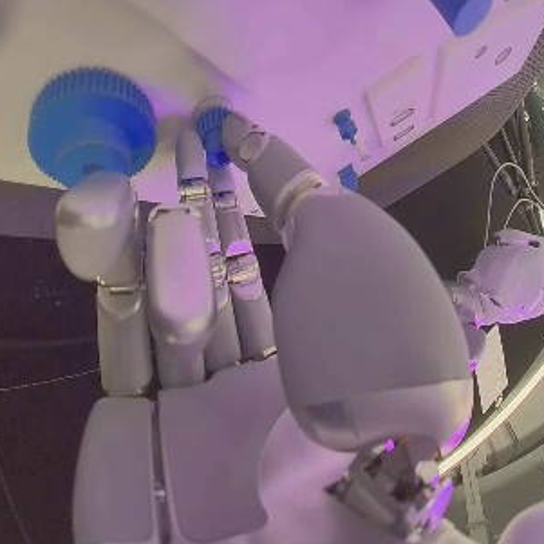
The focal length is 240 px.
1. Between the spot at (416,116) and the spot at (340,93), what's closest to the camera?
The spot at (340,93).
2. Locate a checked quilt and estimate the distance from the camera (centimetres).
Not found.
3. Report the depth value at the spot at (272,4). Round it.
6 cm.
4. Where in the image do you see a toothed blue gear, and how far from the camera (in centimetres)?
(91,123), 8 cm
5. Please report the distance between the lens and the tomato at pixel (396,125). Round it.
Not in view.
